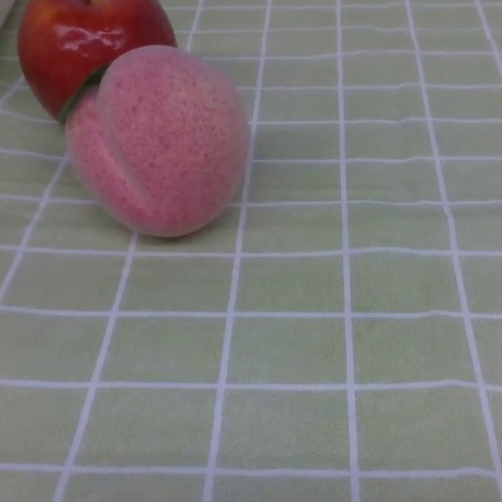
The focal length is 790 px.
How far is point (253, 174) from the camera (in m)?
0.399
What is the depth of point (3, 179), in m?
0.398
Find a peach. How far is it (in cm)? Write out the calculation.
Location: (157, 125)
Opposite edges: (106, 208), (222, 73)
Size in the image = √((222 - 106)² + (208 - 73)²) = 178 px
Physical size ≈ 7.6 cm
Depth = focal length × physical size / size in the image = 790 × 7.6 / 178 = 33.7 cm
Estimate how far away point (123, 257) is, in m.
0.351
